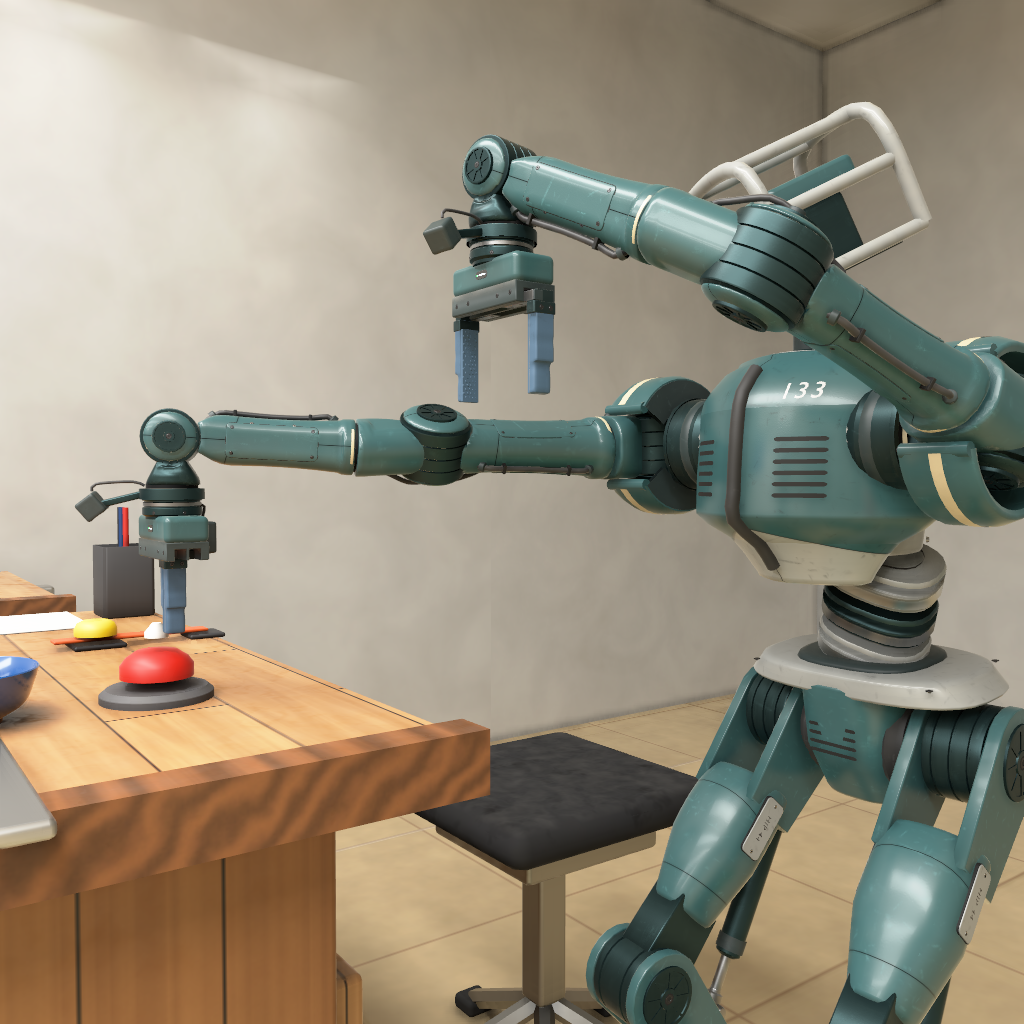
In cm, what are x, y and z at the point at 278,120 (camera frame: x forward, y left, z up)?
(313.9, 78.0, 130.8)

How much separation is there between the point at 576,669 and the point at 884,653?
2.910 m

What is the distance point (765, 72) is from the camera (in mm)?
4577

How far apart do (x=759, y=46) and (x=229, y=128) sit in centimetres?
278.3

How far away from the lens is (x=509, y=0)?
3677 mm

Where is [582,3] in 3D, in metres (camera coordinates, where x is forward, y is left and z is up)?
(3.893, -0.292, 2.107)

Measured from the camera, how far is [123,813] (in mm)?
719

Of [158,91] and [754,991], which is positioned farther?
[158,91]

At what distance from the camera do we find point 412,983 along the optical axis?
192.4 cm

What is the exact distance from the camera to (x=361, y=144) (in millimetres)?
3320

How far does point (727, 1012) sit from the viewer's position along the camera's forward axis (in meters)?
1.819

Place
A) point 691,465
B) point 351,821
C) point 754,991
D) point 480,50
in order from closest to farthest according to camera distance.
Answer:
point 351,821, point 691,465, point 754,991, point 480,50

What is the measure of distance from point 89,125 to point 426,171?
1167mm

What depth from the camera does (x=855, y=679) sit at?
1092mm

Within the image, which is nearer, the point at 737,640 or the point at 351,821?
the point at 351,821

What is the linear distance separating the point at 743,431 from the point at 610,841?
74.0 cm

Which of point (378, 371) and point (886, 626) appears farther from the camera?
point (378, 371)

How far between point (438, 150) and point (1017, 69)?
8.449 ft

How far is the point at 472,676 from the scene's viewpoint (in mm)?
3656

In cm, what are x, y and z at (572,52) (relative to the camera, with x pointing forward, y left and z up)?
(386.9, -24.9, 189.2)

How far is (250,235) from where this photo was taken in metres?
3.093

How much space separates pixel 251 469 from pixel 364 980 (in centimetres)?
171.1

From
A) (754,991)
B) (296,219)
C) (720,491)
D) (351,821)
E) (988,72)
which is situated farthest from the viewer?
(988,72)
